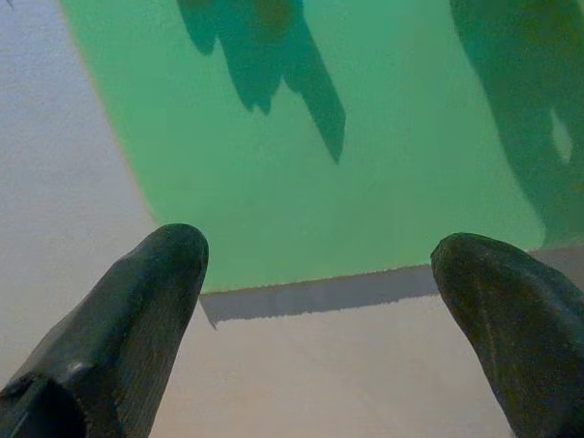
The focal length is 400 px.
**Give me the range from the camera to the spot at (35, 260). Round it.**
Its depth is about 30 centimeters.

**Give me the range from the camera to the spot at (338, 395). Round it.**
Its depth is about 41 centimeters.

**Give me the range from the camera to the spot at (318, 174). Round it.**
Its depth is about 24 centimeters.

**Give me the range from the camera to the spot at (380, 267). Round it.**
Its depth is about 28 centimeters.

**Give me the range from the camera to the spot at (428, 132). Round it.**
Its depth is about 22 centimeters.

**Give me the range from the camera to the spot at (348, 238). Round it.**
Its depth is about 27 centimeters.

